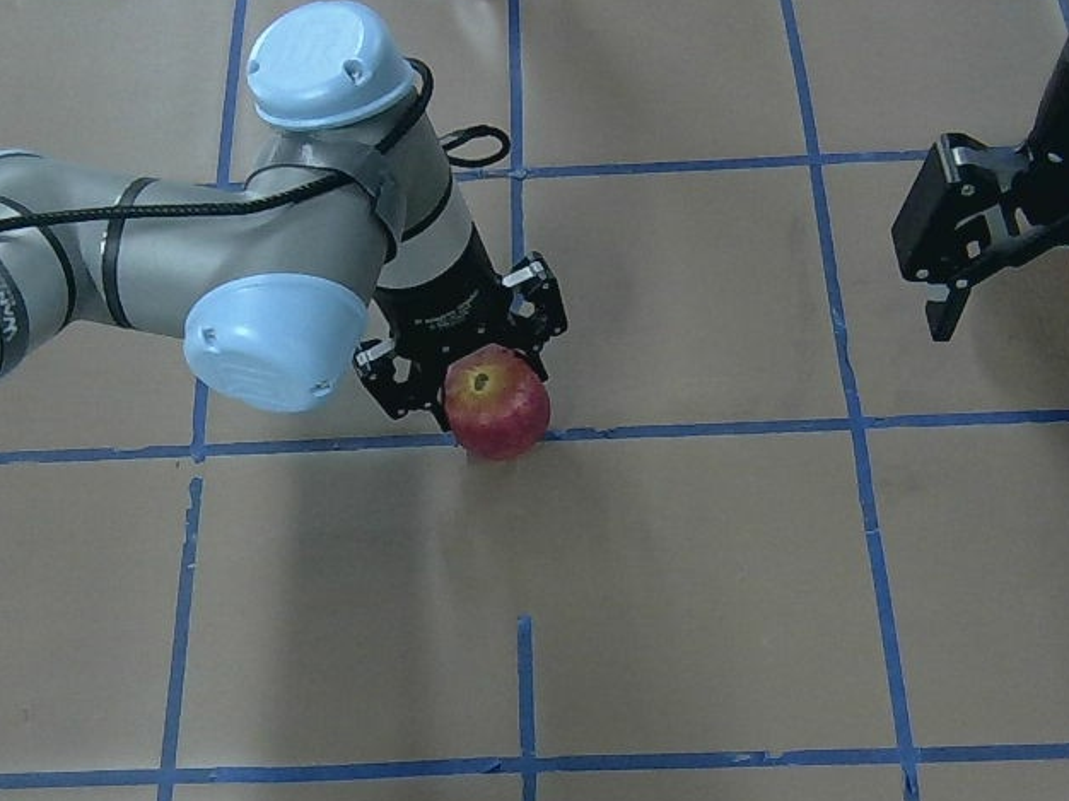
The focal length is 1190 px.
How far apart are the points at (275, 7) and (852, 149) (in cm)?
52.5
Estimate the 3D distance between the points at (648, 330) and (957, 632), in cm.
31.0
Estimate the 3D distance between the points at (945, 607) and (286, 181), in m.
0.533
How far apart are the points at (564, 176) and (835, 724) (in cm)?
48.2
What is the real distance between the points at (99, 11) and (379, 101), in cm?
64.6
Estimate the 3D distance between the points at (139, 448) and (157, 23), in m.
0.426
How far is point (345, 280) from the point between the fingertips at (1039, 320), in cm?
31.9
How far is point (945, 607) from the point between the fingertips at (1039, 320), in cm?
32.0
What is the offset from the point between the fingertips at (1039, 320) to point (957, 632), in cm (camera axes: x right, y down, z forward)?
6.3, 18.2, 25.9
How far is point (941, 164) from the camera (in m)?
0.472
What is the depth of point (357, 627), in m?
0.832
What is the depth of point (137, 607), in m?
0.844
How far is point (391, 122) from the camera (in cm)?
58.3
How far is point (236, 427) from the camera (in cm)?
90.2
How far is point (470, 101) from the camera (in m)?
1.016
